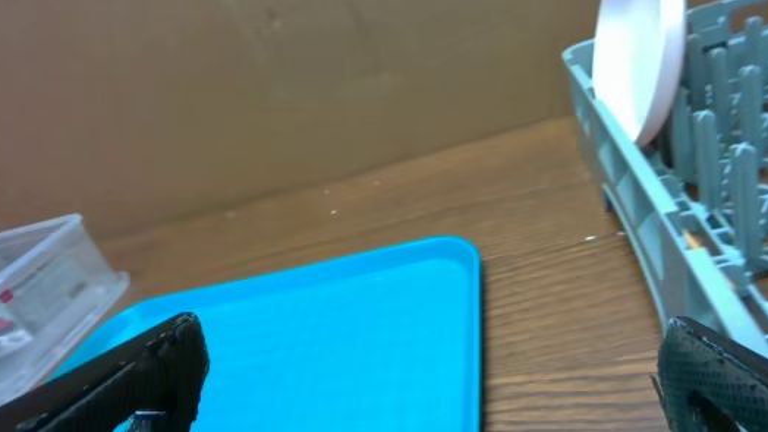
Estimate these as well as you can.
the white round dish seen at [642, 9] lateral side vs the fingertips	Right.
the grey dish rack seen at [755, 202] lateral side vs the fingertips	Right.
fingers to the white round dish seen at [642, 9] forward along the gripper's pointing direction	37.5 centimeters.
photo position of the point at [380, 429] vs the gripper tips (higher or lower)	Lower.
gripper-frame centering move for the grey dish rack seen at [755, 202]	18.9 centimeters to the right; 6.3 centimeters down.
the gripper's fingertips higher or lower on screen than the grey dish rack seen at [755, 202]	Lower.
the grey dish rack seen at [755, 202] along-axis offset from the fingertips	17.2 centimeters.
